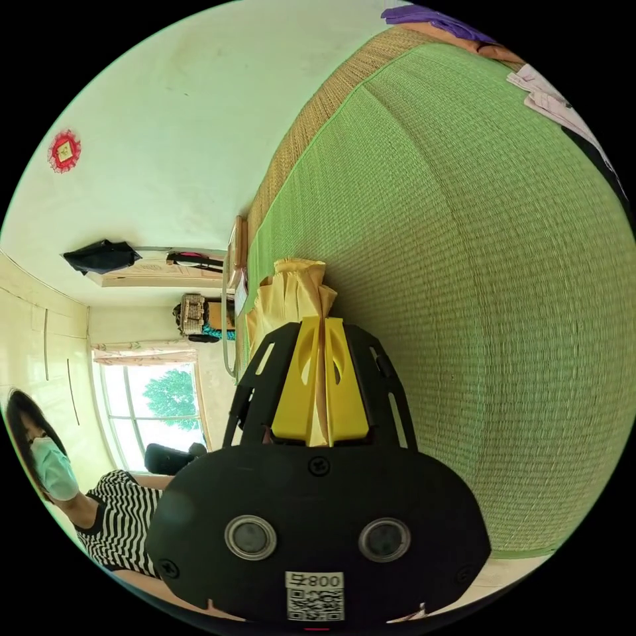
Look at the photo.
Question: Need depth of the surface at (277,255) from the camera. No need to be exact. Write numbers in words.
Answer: Sixty-nine centimetres.

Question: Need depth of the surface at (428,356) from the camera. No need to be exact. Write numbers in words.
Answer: Twenty-three centimetres.

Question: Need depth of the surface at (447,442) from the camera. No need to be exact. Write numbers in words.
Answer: Nineteen centimetres.

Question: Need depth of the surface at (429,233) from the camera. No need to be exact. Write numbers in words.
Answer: Twenty-two centimetres.

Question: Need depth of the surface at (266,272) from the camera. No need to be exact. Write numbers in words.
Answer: Eighty-two centimetres.

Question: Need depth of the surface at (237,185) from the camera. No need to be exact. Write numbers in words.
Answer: Ninety-six centimetres.

